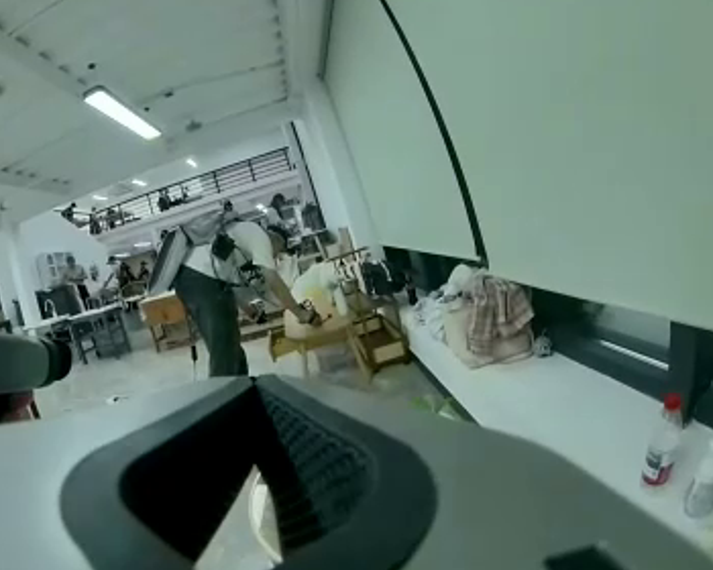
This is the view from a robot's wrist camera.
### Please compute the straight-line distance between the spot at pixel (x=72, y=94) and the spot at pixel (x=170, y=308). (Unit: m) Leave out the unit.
2.86

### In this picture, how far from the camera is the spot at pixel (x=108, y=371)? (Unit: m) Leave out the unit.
3.10

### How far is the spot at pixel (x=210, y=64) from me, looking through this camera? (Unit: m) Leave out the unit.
2.20

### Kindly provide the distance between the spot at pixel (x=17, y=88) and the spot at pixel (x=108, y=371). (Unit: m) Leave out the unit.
3.44

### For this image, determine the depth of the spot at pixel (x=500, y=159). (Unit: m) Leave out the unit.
1.03

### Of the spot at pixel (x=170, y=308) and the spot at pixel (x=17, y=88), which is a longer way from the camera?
spot at pixel (x=170, y=308)

